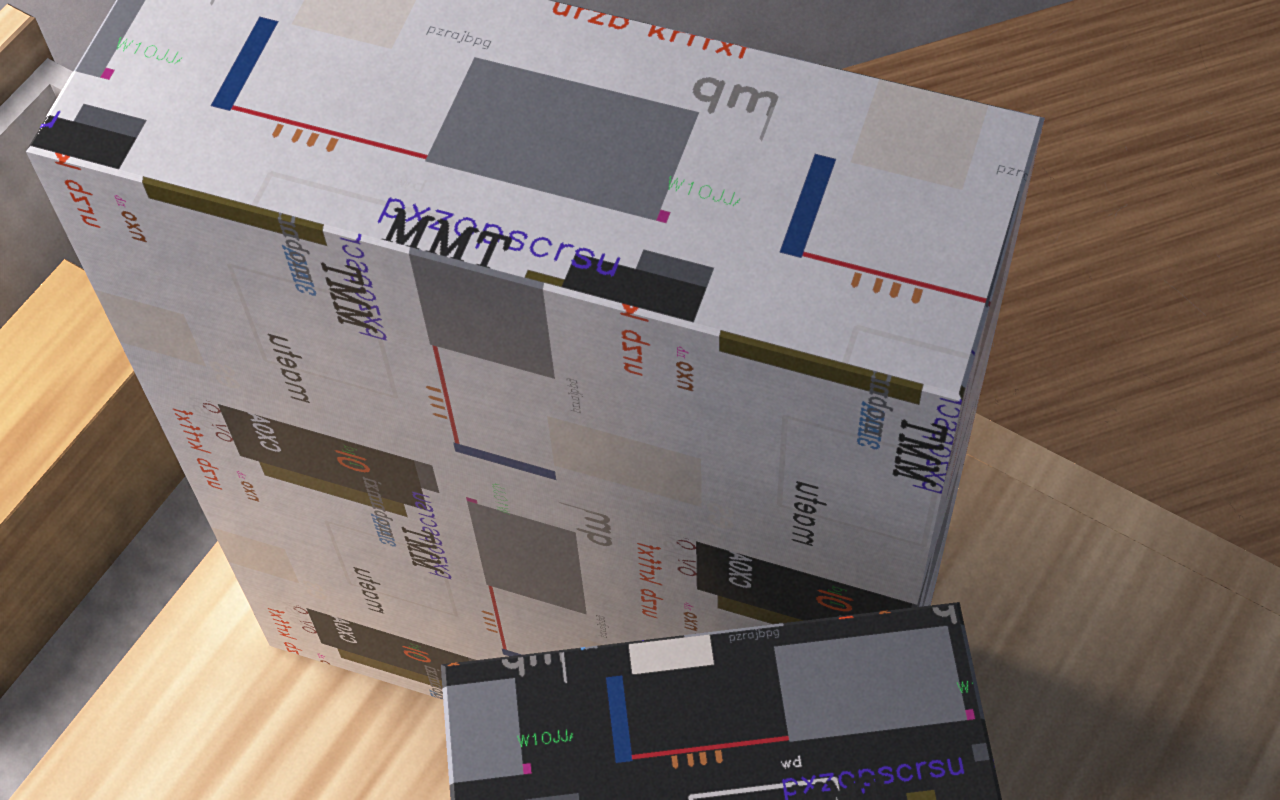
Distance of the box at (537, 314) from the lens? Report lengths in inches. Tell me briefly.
It's about 13.0 inches away.

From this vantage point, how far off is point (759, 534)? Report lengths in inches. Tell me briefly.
Depth: 14.7 inches.

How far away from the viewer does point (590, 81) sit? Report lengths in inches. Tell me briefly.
Depth: 13.5 inches.

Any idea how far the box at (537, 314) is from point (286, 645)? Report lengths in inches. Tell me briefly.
Around 8.7 inches.

